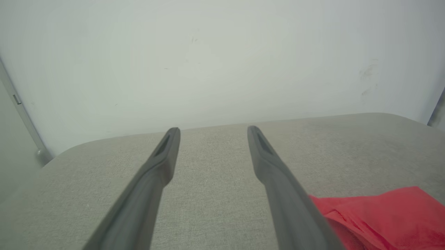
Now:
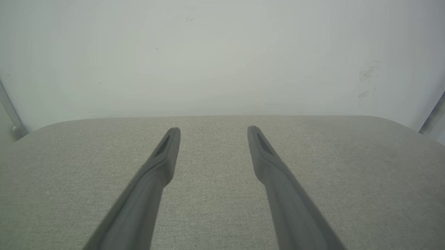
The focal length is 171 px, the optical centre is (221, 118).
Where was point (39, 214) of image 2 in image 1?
[83, 224]
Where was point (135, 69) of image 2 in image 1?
[148, 89]
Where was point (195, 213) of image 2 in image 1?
[220, 212]
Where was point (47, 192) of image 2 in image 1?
[87, 205]
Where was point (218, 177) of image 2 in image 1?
[237, 180]
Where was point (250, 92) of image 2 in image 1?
[256, 100]
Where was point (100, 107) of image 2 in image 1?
[117, 126]
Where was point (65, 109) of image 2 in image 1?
[85, 130]
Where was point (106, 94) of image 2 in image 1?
[123, 114]
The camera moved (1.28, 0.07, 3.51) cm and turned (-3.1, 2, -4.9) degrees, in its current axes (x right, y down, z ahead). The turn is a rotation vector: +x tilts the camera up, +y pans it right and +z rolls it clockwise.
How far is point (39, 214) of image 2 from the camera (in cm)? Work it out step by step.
Same point in image 1: (83, 224)
Lens distortion: too large to triangulate
Depth ≈ 20.1 cm
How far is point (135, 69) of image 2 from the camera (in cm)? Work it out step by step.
Same point in image 1: (148, 89)
Lens distortion: small
Corrected for the turn = (148, 89) rotated by (3.1, -2, 4.9) degrees = (143, 72)
Parallax in x = 143 - 135 = 8 px, too small to triangulate
Depth ≈ 58.8 cm
